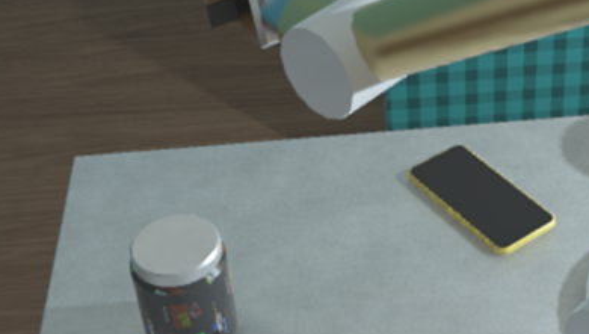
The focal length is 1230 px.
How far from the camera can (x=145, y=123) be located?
294.7cm

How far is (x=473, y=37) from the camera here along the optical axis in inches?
31.29

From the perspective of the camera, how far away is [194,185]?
4.365ft

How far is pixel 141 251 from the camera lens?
1097mm

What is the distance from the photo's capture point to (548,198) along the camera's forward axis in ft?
4.137

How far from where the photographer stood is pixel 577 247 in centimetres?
120.4
